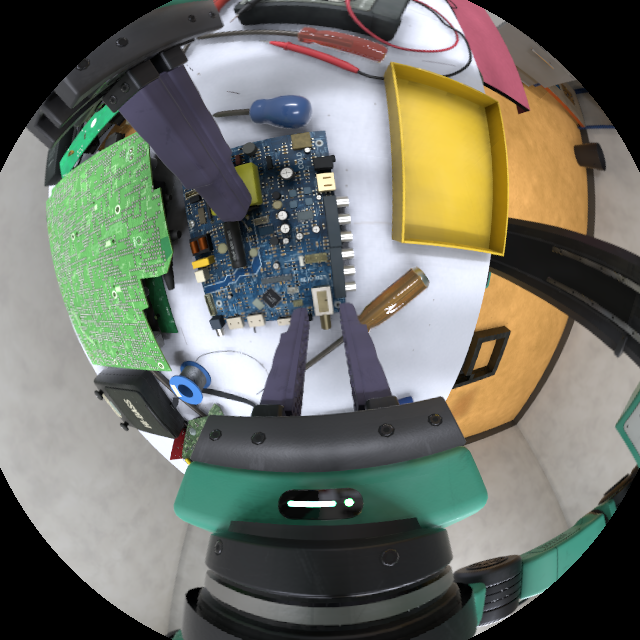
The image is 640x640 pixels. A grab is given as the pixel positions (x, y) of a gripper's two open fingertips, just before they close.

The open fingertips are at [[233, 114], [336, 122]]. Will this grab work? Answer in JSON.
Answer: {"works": true}

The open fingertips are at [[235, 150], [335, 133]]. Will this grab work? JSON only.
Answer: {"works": false, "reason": "slips"}

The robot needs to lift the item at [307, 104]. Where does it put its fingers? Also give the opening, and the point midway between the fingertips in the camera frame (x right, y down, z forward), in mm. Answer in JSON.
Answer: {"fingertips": [[234, 127], [332, 112]], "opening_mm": 77, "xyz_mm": [-29, -154, 107]}

